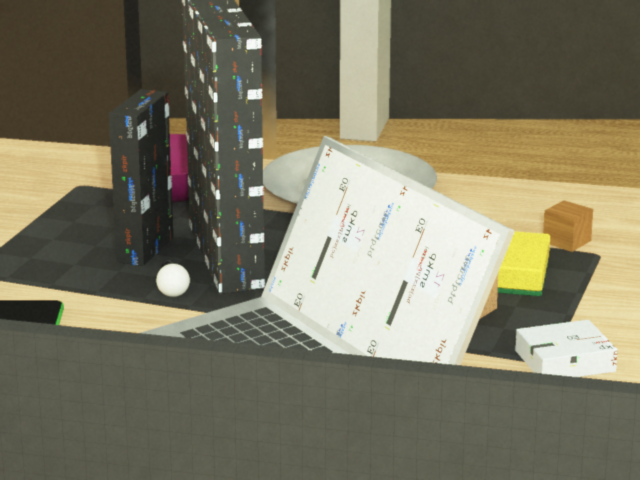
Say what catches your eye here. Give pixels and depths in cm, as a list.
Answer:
- box (225, 142): 193.4 cm

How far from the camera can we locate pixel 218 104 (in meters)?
1.914

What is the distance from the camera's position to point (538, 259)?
2013 millimetres

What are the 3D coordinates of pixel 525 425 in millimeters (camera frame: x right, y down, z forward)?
(174, 157, 1476)

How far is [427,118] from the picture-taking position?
481.8 centimetres

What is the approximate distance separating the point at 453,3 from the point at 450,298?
302.6 centimetres

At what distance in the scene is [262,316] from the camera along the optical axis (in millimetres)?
1926

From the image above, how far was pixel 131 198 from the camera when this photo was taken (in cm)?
204.4

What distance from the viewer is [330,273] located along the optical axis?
6.209 ft

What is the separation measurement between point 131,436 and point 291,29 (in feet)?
10.627

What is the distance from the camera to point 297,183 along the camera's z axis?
2.303 m

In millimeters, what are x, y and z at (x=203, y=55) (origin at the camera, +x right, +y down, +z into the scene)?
(-130, -206, 1951)

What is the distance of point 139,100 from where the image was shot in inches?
80.66

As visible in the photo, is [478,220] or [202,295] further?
[202,295]

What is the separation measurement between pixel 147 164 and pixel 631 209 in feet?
2.073

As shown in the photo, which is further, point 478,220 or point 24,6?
point 24,6

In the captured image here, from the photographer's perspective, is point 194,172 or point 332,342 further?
point 194,172

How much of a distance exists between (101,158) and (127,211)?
1.197ft
